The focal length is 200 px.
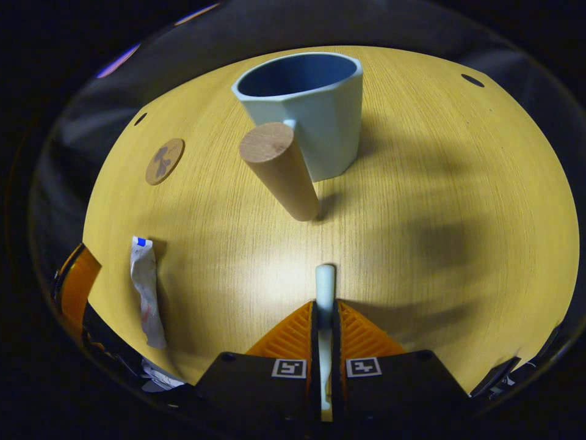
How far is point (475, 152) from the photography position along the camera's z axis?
4.93 inches

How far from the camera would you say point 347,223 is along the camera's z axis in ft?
0.475

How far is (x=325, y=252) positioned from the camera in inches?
5.65

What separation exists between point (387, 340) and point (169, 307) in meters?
0.220

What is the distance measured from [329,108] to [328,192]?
84mm

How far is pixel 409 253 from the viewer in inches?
4.93

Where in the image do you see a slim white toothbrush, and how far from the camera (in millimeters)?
(325, 284), 132 millimeters

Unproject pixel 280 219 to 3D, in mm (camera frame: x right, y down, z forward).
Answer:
(-10, -1, 161)

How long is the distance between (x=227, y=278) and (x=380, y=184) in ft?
0.522

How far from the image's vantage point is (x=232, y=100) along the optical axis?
0.237 meters

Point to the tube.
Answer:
[143,287]

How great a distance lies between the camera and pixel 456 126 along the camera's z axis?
0.138 m

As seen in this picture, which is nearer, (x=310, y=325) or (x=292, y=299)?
(x=310, y=325)

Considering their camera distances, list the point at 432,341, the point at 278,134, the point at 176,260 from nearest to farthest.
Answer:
the point at 278,134 < the point at 432,341 < the point at 176,260

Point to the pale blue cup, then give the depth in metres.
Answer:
(312, 104), 0.077 metres

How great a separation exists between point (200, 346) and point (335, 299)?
16.1 centimetres

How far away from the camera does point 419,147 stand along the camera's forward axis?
144 mm

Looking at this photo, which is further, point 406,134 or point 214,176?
point 214,176

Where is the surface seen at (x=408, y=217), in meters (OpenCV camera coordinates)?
(0.088, -0.003, 0.133)

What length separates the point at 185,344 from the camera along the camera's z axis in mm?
155
